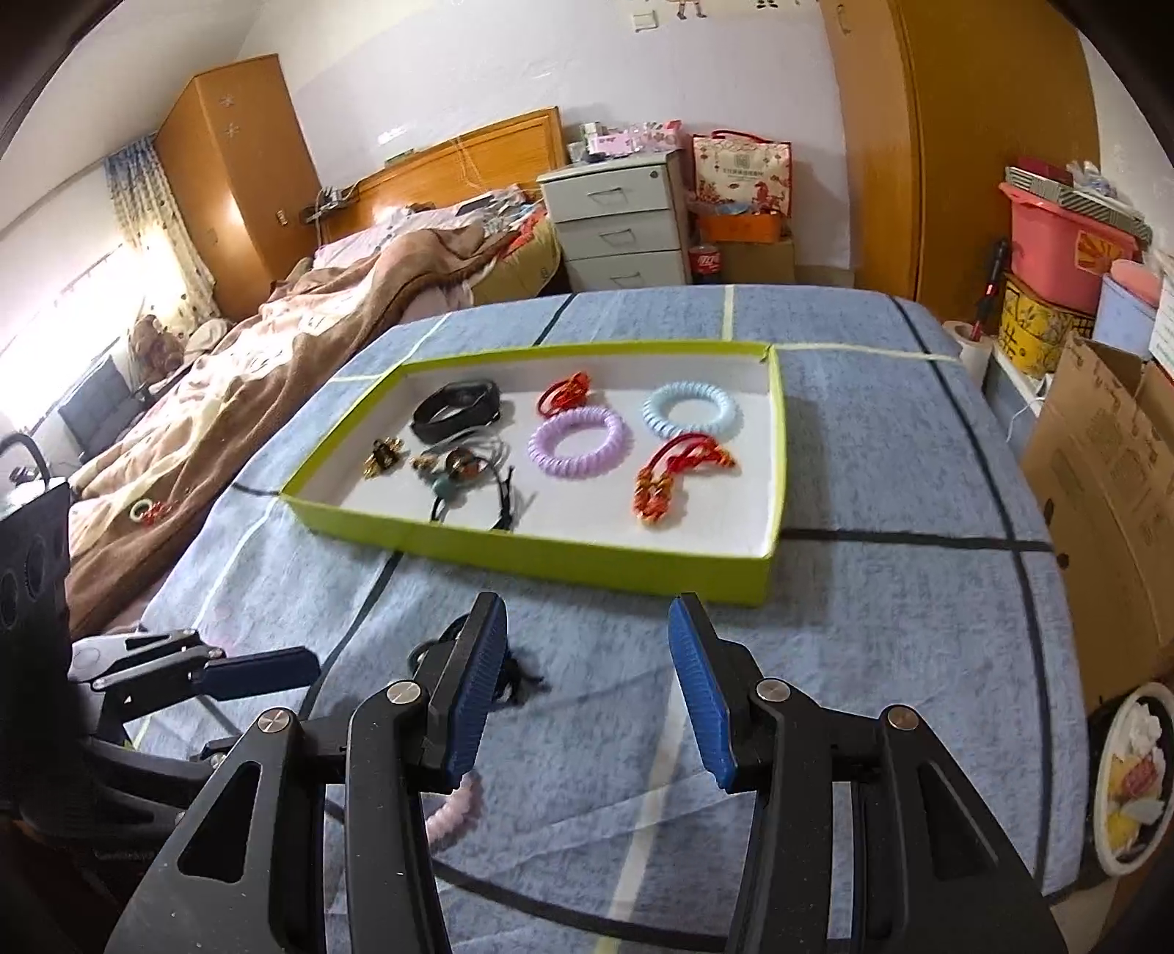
(1) How much is the width of the purple coil at (588, 465), in centimetres? Tell me briefly.
Solution: Around 5.4 cm, I'd say.
(2) Tell me the distance between the camera and the purple coil at (588, 465). Use centimetres. Answer in a sentence.
Solution: I'd estimate 23.1 cm.
